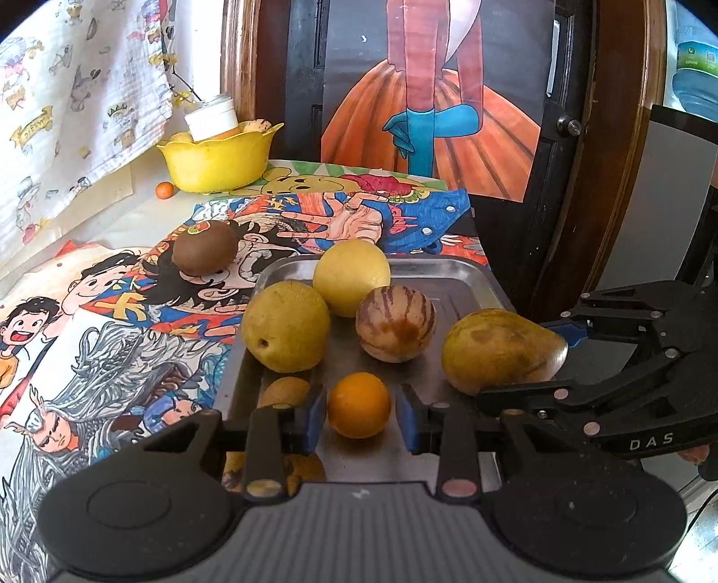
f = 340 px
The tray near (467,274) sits 30.1 cm from the camera.
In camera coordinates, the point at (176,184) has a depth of 46.3 cm.
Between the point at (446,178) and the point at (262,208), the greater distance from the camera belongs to the point at (446,178).
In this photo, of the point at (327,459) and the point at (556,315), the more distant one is the point at (556,315).
